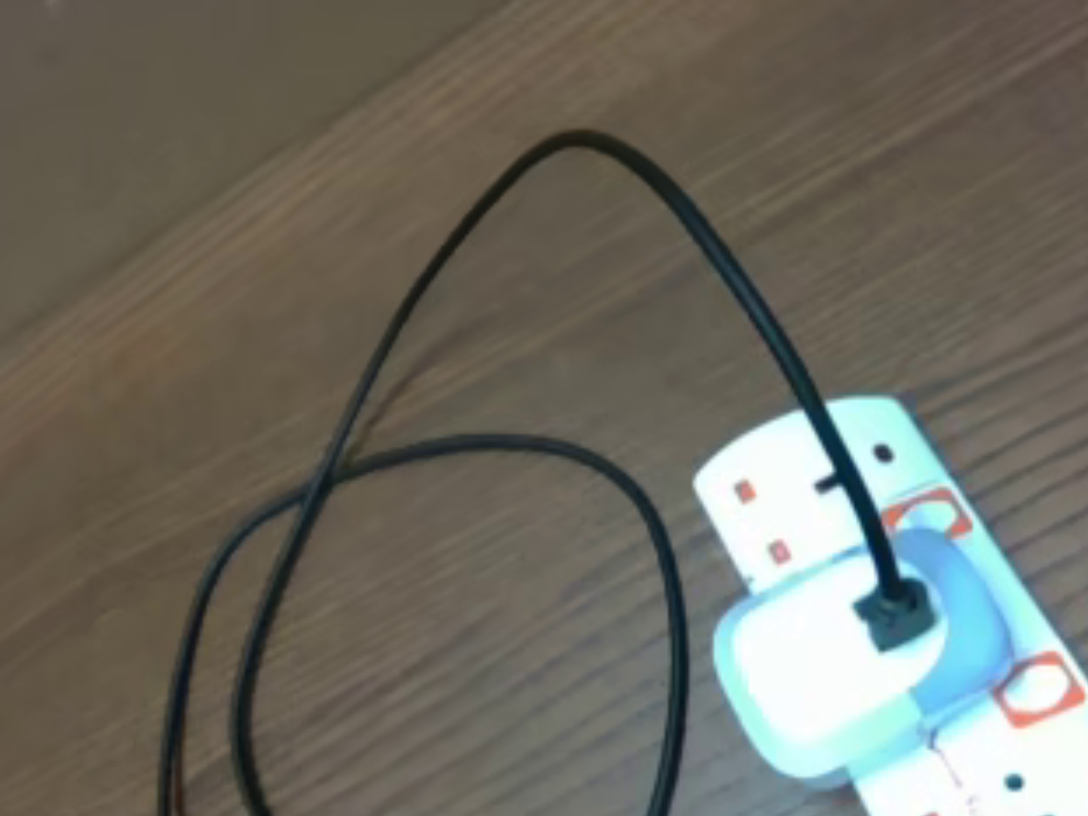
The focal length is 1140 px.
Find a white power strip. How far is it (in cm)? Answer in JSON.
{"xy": [1002, 779], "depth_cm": 28.6}
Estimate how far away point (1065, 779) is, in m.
0.282
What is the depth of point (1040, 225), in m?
0.360
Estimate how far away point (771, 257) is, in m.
0.396
